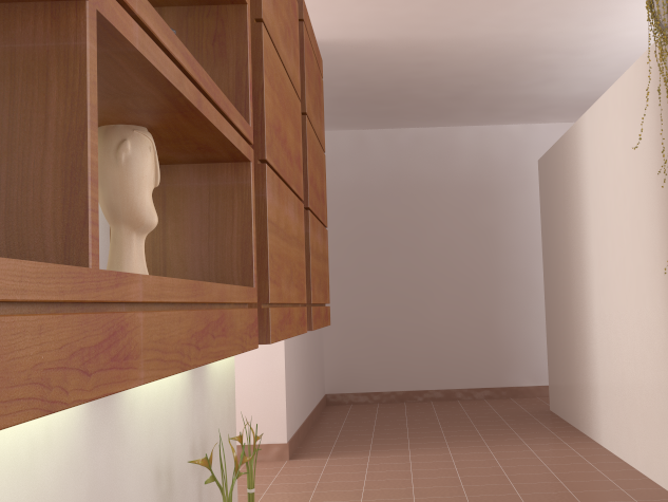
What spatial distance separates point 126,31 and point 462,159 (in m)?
7.63

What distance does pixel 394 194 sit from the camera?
8576mm

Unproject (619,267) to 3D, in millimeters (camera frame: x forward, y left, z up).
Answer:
(4855, -1512, -90)

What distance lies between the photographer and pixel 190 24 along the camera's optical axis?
2019mm

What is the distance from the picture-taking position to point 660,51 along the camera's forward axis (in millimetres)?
3970

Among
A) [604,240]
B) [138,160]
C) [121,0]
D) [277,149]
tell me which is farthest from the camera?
[604,240]

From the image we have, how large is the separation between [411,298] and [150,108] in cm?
716

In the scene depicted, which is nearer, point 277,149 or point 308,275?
point 277,149

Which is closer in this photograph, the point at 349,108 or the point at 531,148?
the point at 349,108

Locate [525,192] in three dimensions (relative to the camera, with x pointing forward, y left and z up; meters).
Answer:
(8.49, -1.76, 0.53)

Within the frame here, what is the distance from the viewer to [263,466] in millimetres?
5342

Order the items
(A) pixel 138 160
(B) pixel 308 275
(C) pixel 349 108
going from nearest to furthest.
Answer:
1. (A) pixel 138 160
2. (B) pixel 308 275
3. (C) pixel 349 108

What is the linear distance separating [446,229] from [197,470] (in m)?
5.68

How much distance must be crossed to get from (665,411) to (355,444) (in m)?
2.38

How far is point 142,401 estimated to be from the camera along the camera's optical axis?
2.48m

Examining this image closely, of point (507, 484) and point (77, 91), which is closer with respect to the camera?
point (77, 91)

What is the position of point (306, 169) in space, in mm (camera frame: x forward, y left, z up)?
(3332, 96, 289)

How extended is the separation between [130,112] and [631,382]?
151 inches

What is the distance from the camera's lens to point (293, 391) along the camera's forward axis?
19.6 feet

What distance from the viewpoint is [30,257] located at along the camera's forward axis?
3.05 feet

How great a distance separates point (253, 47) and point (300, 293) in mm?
909

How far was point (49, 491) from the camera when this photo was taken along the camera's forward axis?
1.82 m

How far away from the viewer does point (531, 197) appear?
8.49 m
